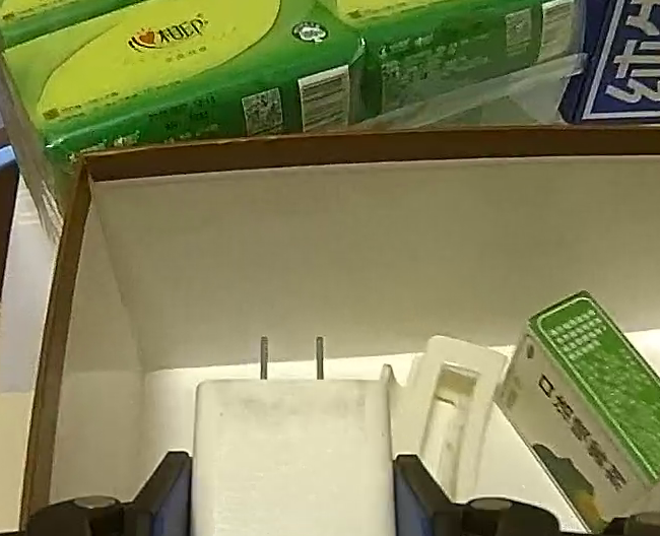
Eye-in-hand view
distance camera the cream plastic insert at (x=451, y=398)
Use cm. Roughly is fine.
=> 28 centimeters
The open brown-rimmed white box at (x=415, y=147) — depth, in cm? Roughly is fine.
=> 23 centimeters
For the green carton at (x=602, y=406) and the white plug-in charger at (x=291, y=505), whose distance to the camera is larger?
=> the green carton
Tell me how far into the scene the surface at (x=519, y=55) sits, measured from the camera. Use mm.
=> 341 millimeters
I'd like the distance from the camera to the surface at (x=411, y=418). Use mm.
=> 277 millimeters
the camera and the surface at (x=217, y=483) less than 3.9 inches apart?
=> no
